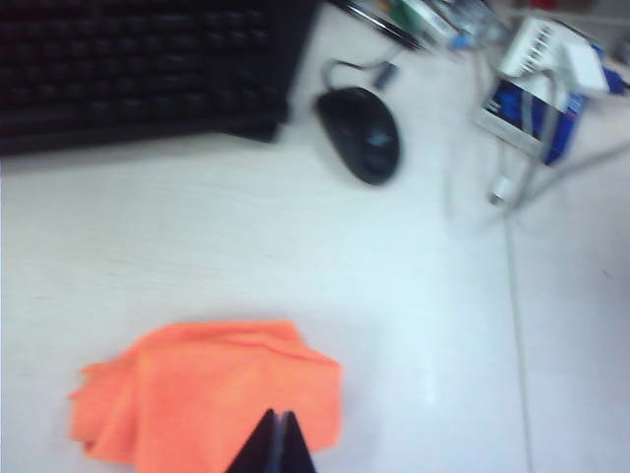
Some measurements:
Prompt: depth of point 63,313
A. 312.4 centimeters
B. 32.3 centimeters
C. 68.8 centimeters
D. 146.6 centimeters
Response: B

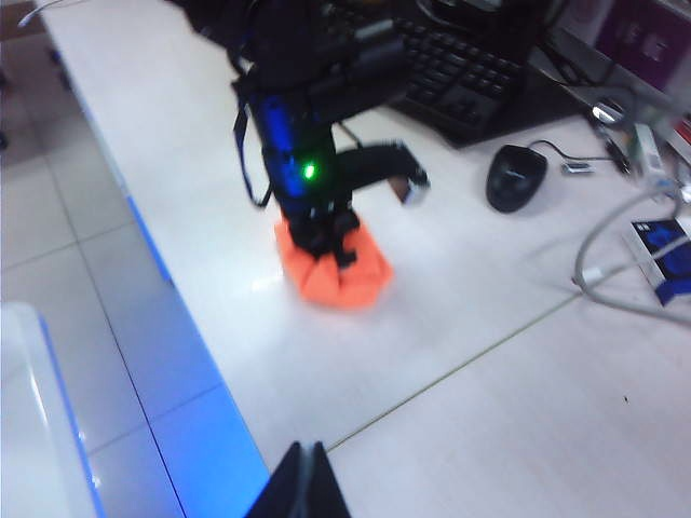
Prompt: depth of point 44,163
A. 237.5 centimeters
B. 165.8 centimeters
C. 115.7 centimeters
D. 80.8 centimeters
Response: B

